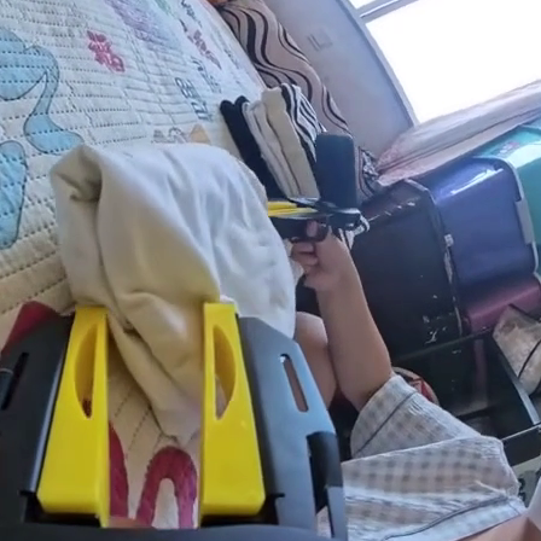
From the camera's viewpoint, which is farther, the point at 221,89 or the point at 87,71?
the point at 221,89

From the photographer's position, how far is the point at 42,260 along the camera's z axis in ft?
0.481

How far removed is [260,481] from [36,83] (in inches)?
10.69

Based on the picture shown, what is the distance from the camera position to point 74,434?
0.061 metres

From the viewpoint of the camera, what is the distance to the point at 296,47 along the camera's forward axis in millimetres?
1500

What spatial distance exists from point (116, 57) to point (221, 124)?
246 mm

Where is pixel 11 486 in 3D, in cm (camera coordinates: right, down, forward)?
(-4.9, 4.5, 4.5)

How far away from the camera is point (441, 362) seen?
1.340m

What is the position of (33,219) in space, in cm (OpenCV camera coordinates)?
(-12.5, -3.1, 14.9)

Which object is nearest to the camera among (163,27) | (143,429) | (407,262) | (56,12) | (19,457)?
(19,457)

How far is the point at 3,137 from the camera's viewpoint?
0.477ft

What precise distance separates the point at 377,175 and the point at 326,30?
0.886 metres

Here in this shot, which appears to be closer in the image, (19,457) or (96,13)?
(19,457)

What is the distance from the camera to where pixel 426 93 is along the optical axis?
5.975ft

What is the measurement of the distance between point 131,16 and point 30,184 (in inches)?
15.20

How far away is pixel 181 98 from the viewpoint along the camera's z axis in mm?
424

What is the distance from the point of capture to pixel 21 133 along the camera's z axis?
15.9cm

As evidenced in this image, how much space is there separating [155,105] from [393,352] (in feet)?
4.540

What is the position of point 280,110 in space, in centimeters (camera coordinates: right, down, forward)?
(3.1, -27.4, 56.1)

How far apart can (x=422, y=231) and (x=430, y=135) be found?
0.669 metres

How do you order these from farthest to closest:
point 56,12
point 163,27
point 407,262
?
point 407,262 > point 163,27 > point 56,12

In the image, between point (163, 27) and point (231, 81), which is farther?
point (231, 81)

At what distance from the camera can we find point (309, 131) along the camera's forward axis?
1.979 feet
